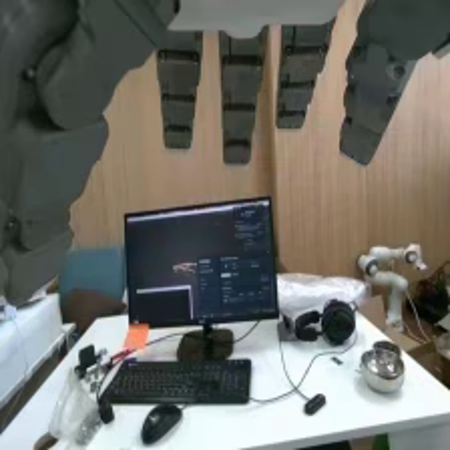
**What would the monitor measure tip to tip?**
53.9 centimetres

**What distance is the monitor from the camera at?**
98.9 centimetres

